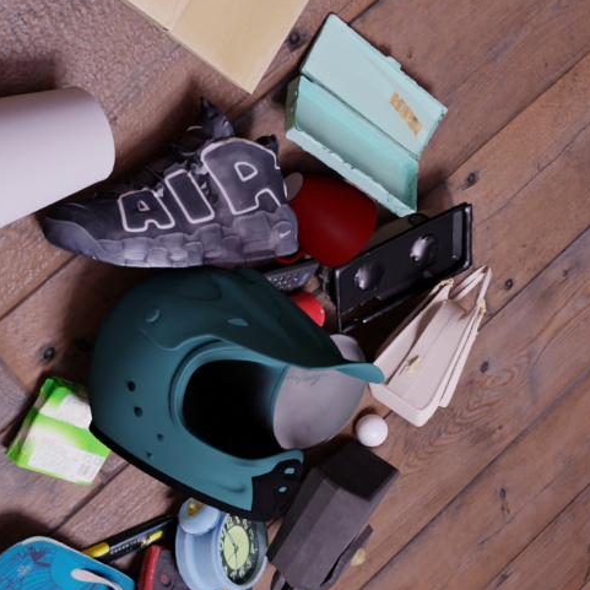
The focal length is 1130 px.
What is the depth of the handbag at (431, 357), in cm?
132.7
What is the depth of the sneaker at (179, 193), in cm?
103.5
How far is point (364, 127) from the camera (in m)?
1.12
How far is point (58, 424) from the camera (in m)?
1.12
